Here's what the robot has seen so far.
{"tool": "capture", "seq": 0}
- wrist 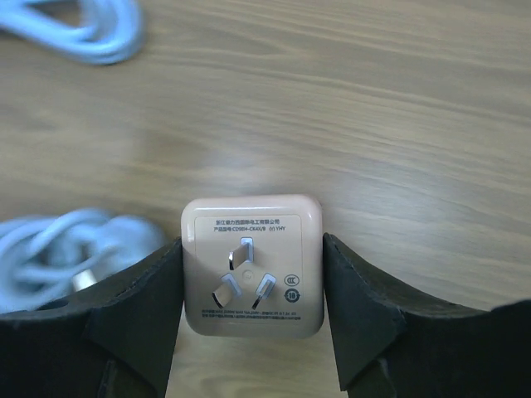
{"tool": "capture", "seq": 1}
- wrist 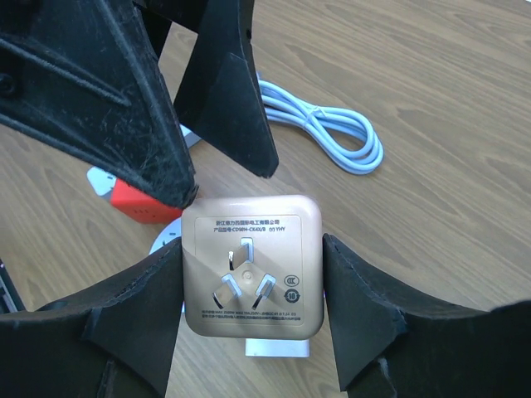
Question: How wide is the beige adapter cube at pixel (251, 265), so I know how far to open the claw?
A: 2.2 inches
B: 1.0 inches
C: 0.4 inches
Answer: A

